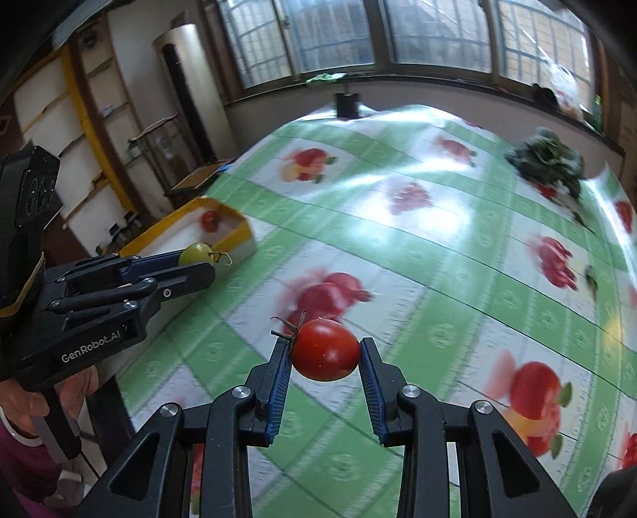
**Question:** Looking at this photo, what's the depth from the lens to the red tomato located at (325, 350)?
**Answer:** Approximately 102 mm

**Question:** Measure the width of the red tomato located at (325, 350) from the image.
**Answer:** Approximately 31 mm

